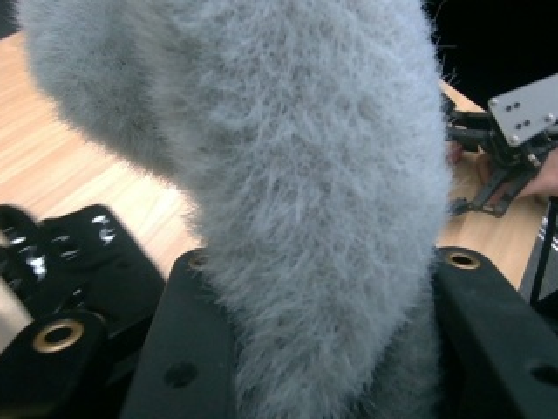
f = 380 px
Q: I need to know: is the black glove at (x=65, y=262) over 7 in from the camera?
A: Yes
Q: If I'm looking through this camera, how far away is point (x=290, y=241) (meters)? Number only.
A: 0.061
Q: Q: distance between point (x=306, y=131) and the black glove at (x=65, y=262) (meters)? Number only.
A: 0.305
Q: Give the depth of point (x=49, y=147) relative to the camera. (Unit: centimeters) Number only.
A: 36.2
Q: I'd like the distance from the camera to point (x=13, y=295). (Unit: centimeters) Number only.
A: 29.2
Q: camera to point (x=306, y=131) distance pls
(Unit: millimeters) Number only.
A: 61
